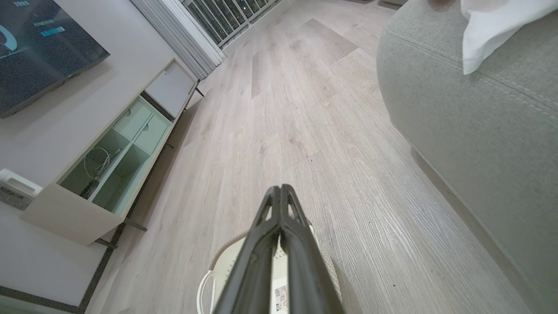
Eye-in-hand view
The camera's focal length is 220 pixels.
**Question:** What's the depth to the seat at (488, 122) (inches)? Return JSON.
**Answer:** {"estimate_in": 8.1}

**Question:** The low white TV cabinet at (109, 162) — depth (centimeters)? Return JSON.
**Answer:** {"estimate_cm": 142.7}

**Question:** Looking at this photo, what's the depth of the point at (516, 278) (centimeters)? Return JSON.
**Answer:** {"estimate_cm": 34.0}

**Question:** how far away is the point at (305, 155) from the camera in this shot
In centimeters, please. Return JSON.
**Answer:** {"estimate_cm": 86.7}

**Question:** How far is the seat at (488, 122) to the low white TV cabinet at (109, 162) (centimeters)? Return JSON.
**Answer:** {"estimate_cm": 180.6}

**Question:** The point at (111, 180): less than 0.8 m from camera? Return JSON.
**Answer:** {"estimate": false}

